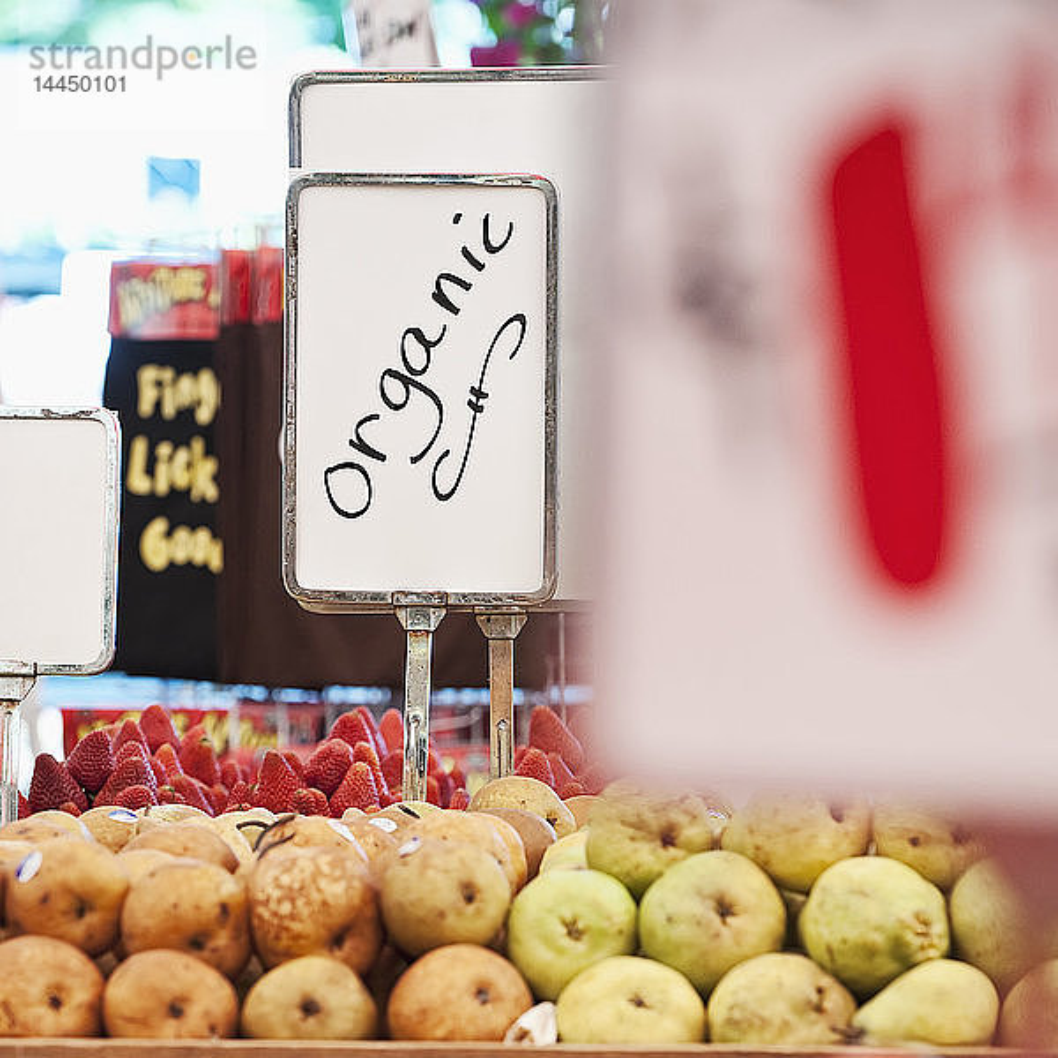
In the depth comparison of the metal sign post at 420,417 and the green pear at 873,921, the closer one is the green pear.
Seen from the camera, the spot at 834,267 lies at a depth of 94.0 cm.
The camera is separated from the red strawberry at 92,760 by 175.4 cm.
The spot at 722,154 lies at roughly 94.7 cm from the camera.
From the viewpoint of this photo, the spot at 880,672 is 93.2 cm away.
